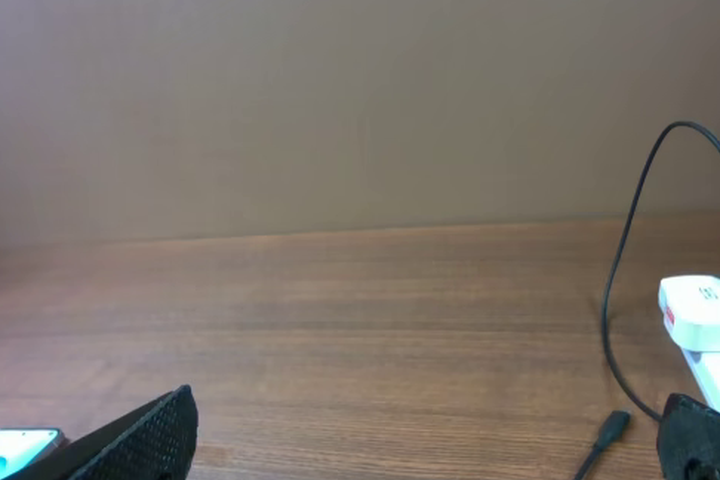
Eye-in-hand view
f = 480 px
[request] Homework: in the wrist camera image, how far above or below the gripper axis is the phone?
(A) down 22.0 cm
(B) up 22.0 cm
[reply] A
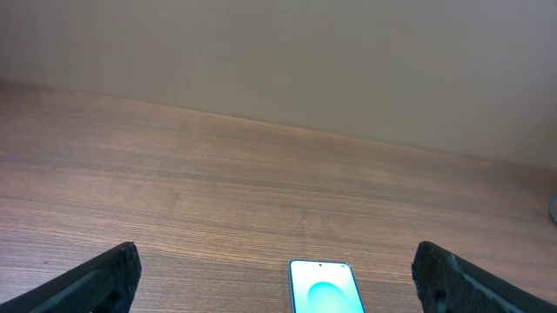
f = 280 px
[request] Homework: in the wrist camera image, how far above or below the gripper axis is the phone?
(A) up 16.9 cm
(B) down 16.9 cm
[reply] B
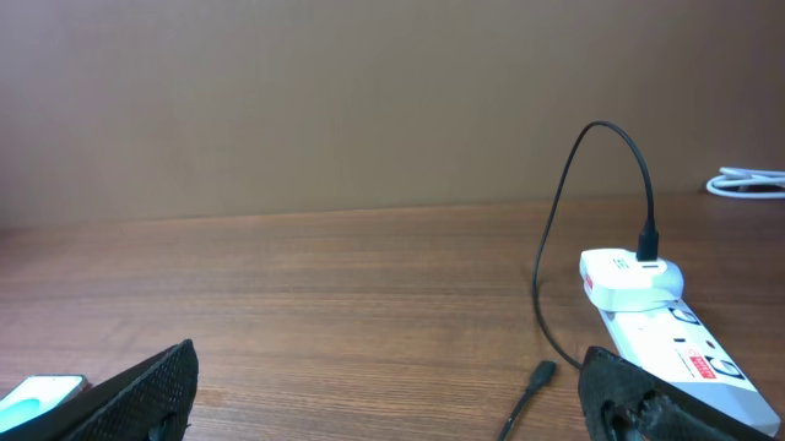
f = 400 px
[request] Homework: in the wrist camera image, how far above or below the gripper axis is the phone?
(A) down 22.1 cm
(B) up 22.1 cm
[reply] A
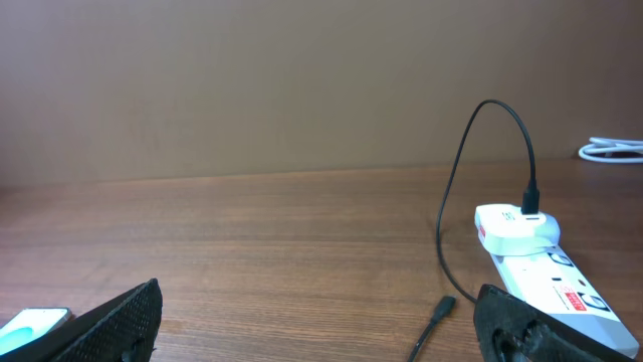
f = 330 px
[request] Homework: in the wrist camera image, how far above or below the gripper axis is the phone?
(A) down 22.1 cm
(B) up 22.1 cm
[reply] A
